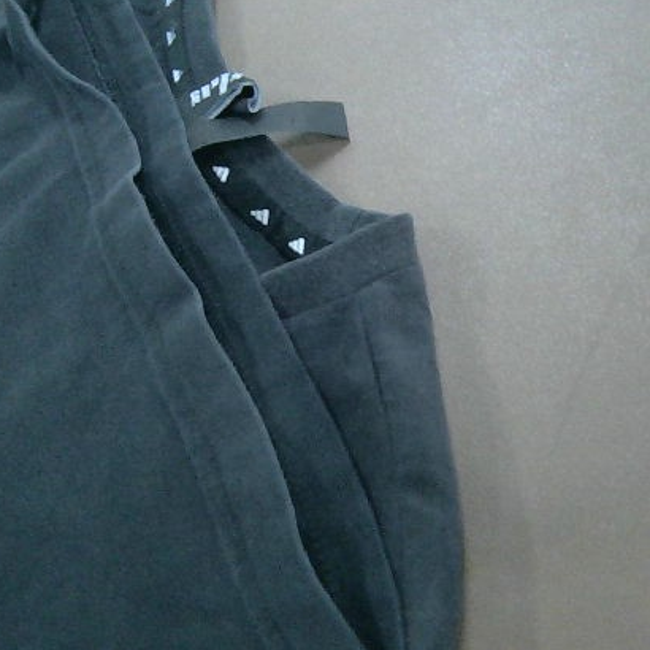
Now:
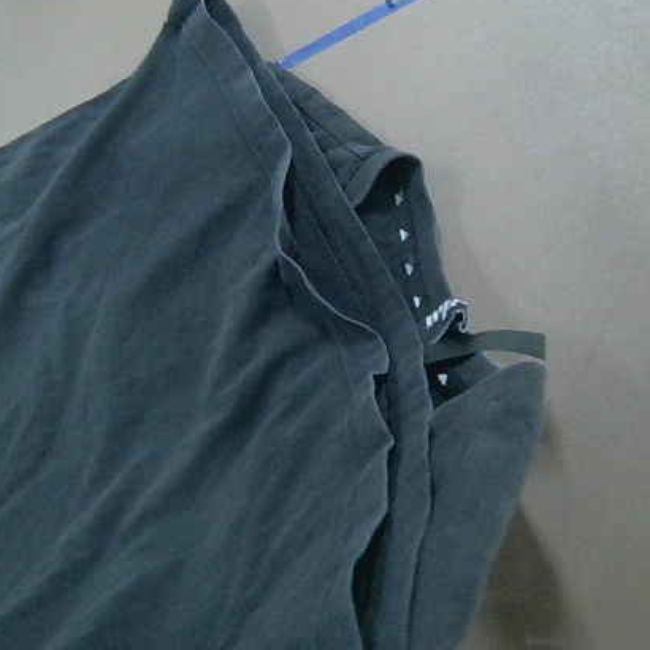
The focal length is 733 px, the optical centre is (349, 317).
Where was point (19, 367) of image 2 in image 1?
out of view
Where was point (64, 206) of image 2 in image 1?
out of view
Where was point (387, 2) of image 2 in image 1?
out of view
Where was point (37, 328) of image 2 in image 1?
out of view
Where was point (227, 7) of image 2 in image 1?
out of view
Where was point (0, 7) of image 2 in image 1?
out of view
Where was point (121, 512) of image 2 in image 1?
out of view
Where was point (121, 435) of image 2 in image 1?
out of view
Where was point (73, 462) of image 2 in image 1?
out of view
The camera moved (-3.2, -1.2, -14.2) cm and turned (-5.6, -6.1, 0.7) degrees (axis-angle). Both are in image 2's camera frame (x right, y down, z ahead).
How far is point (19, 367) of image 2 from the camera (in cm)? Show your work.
Match in image 1: out of view, so can't triangulate
Depth by eye ≈ 42.5 cm
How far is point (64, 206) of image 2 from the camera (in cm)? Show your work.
Match in image 1: out of view, so can't triangulate
Depth by eye ≈ 44.9 cm
